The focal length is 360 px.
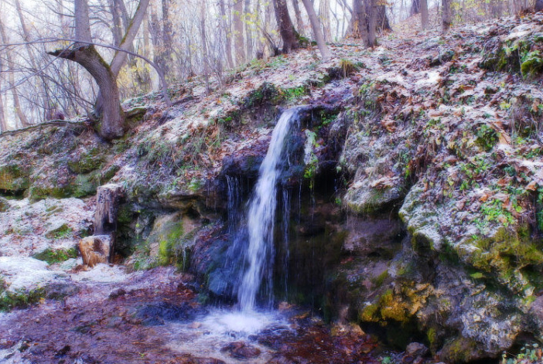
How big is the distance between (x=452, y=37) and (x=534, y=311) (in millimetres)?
6472

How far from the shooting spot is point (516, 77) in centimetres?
460

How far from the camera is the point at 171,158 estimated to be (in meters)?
8.59

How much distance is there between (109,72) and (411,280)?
9.67m

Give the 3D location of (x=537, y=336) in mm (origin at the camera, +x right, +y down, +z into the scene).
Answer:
(2202, 1282, 2966)

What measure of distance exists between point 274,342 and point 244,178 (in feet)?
10.5

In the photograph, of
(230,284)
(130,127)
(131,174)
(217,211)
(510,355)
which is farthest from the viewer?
(130,127)

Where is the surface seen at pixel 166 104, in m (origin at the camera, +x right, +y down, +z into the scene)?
(-3.26, -2.40, 11.30)

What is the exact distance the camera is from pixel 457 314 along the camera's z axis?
361cm

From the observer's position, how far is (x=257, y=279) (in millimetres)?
6043

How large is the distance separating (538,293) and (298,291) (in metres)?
3.27

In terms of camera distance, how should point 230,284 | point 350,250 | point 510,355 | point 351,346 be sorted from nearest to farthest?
point 510,355, point 351,346, point 350,250, point 230,284

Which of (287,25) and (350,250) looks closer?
(350,250)

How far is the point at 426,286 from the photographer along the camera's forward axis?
4.05m

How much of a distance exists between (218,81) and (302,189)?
253 inches

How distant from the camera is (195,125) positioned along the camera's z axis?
29.2ft

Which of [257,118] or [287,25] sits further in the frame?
[287,25]

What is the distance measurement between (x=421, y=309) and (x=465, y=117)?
237 cm

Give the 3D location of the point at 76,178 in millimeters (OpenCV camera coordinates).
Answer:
(-5661, -112, 10567)

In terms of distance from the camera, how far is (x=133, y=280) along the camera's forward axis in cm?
706

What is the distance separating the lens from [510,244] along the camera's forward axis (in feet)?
10.5

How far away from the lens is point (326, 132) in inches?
257
